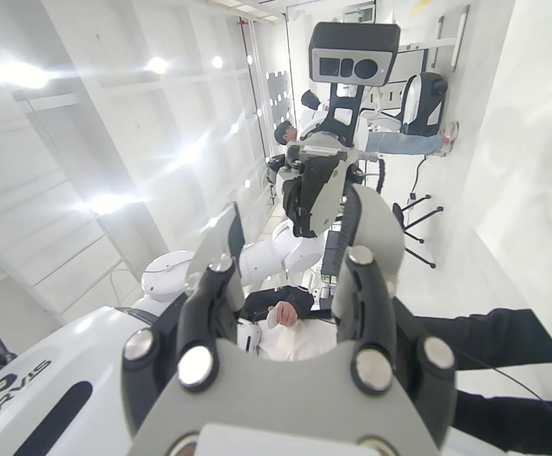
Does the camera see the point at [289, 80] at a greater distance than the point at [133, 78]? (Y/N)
Y
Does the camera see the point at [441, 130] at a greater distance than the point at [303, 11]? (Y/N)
N
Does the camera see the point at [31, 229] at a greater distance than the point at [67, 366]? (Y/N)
Y
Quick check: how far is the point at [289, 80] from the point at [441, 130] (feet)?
approx. 16.1 feet
